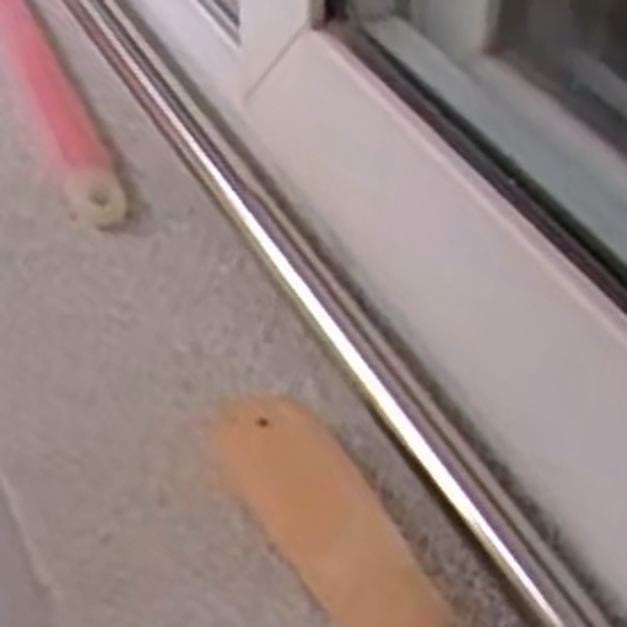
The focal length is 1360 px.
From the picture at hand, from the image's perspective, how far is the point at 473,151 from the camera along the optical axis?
37.5 cm

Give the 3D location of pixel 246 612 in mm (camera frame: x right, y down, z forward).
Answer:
(-19, 86, 388)

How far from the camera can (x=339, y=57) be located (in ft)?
1.386

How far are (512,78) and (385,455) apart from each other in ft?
0.400

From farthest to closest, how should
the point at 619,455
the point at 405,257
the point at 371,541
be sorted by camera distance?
the point at 405,257 > the point at 371,541 > the point at 619,455

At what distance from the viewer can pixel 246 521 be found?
16.21 inches

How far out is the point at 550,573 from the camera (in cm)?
37.5

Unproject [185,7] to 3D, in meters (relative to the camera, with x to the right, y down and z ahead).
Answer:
(-0.054, -0.129, 0.581)

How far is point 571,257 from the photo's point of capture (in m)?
0.343

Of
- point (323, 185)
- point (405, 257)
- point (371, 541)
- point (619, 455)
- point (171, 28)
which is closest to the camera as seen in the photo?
point (619, 455)

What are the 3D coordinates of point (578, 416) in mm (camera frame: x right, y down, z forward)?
(68, 27, 350)

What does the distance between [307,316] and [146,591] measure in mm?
116

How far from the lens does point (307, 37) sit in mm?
435

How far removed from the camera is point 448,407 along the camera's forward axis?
0.428m

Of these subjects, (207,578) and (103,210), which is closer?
(207,578)

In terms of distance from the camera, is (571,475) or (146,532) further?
(146,532)

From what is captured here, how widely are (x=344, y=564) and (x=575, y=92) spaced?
14.9 centimetres

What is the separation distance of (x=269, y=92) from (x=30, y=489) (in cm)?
16.6

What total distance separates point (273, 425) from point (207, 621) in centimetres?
7.3

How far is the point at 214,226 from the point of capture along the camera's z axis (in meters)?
0.515

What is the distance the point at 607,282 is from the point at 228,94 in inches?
10.13

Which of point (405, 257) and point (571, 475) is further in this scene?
point (405, 257)

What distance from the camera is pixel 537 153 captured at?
396 millimetres
